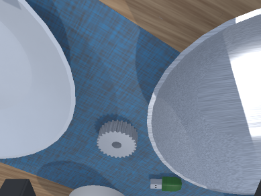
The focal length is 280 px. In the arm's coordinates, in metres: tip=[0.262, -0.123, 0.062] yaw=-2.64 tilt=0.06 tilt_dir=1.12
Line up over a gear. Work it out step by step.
Gear: pixel (119, 135)
Where the gripper would land: (152, 95)
Error right in the image ≈ -0.027 m
Error up in the image ≈ -0.064 m
Image right, in the arm's axes = (cos(yaw), sin(yaw)) = (cos(-2.64), sin(-2.64)) = (-0.877, -0.481)
Image up, in the arm's axes = (-sin(yaw), cos(yaw)) = (0.481, -0.877)
Move = error right × image right + error up × image up = -0.027 × (-0.877, -0.481) + (-0.064) × (0.481, -0.877) = (-0.007, 0.069) m
Target = tip + move = (0.262, -0.123) + (-0.007, 0.069) = (0.255, -0.054) m
Length of the move = √((-0.007)² + 0.069²) = 0.069 m
Lined up to begin with (within 0.02 m)? 0.069 ≥ 0.02, so no
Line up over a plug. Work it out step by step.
Plug: pixel (166, 184)
Where the gripper would land: (152, 95)
Error right in the image ≈ 0.016 m
Error up in the image ≈ -0.138 m
Image right, in the arm's axes = (cos(yaw), sin(yaw)) = (cos(-2.64), sin(-2.64)) = (-0.877, -0.481)
Image up, in the arm's axes = (-sin(yaw), cos(yaw)) = (0.481, -0.877)
Move = error right × image right + error up × image up = 0.016 × (-0.877, -0.481) + (-0.138) × (0.481, -0.877) = (-0.080, 0.113) m
Target = tip + move = (0.262, -0.123) + (-0.080, 0.113) = (0.182, -0.010) m
Length of the move = √((-0.080)² + 0.113²) = 0.138 m
Lined up to begin with (within 0.02 m)? 0.138 ≥ 0.02, so no
